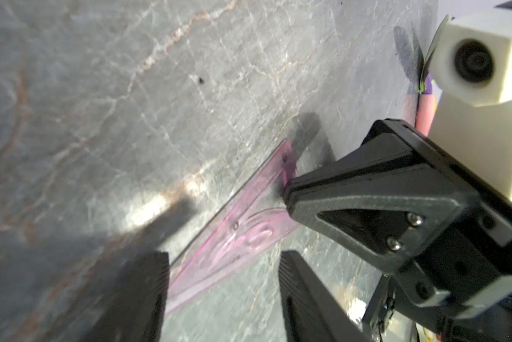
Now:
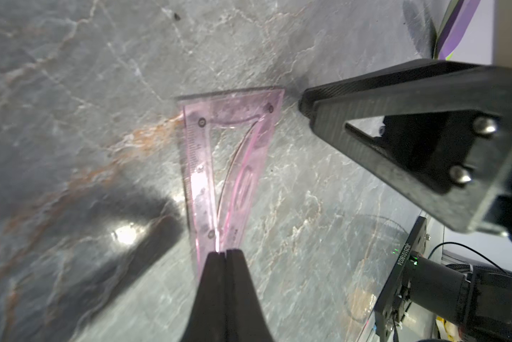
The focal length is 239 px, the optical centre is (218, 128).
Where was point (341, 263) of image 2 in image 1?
[335, 283]
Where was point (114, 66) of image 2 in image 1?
[146, 134]
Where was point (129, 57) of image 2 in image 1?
[160, 124]
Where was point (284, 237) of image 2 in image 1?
hidden
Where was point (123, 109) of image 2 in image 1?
[152, 172]
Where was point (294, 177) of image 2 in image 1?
hidden
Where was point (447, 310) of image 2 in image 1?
[427, 320]
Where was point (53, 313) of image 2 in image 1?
out of view
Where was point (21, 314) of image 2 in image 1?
out of view
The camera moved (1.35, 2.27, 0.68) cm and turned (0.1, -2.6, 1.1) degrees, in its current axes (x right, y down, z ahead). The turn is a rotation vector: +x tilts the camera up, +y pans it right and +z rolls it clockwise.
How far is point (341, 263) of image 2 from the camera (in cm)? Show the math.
Same point in image 1: (335, 283)
Lens distortion: small, but non-square pixels can throw off triangulation
Depth ≈ 21.5 cm
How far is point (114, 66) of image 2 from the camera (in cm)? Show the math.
Same point in image 1: (146, 134)
Lens distortion: small
Corrected for the turn = (146, 134) rotated by (-0.1, 2.6, -1.1) degrees = (158, 136)
Disparity in y = 136 - 66 = 70 px
Pixels from centre = 136 - 128 = 8 px
Depth = (focal length × move down - pixels from centre × move ahead) / disparity = (239 × 2.27 - 8 × 0.68) / 70 = (542.53 - 5.44) / 70 = 537.09 / 70 = 7.7 cm
